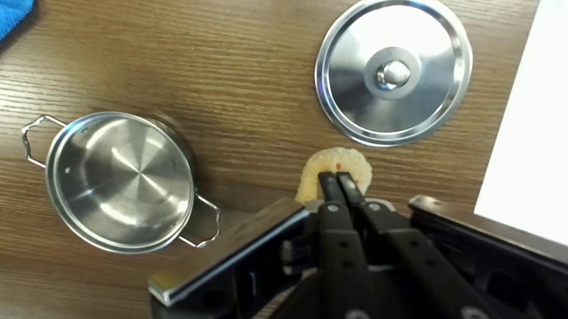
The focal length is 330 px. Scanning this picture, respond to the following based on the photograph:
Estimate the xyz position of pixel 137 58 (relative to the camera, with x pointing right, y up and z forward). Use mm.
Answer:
(-105, 73, 233)

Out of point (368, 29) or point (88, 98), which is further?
point (88, 98)

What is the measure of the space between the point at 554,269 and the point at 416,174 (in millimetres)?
160

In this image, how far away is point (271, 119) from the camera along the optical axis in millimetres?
238

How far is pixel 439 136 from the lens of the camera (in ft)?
0.768

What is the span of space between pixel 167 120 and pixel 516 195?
26.9 centimetres

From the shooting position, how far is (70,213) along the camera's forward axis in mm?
230

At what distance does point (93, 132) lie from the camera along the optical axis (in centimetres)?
23.5

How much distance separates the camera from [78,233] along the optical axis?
0.758ft

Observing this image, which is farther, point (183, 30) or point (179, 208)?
point (179, 208)

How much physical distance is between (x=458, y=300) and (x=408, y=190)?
0.183m

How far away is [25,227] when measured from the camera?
27.7 cm

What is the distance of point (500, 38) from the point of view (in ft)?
0.708

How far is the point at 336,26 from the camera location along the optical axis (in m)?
0.218

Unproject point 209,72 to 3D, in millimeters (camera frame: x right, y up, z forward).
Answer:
(-53, 63, 232)

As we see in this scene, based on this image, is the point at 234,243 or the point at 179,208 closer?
the point at 234,243

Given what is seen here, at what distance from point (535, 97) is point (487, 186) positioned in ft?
0.229

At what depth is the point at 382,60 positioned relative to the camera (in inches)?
8.69

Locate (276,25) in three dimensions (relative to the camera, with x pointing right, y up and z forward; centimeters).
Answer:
(-0.6, 9.3, 22.2)

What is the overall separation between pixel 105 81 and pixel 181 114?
60 millimetres

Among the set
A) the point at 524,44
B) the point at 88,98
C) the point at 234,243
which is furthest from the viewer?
the point at 88,98

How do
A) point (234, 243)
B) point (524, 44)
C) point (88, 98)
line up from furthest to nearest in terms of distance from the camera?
point (88, 98) → point (524, 44) → point (234, 243)

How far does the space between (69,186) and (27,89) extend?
0.274ft
